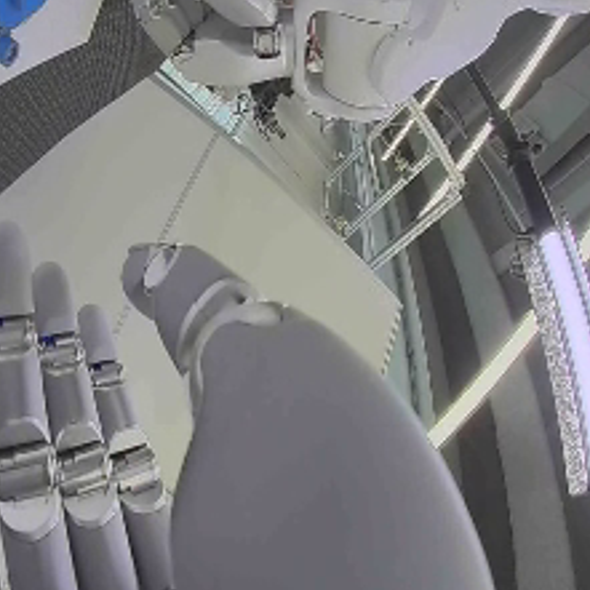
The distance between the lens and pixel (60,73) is 1 ft.
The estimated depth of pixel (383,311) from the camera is 5 ft.
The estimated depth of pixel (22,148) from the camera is 1 ft.
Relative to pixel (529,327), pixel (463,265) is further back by 5 ft.
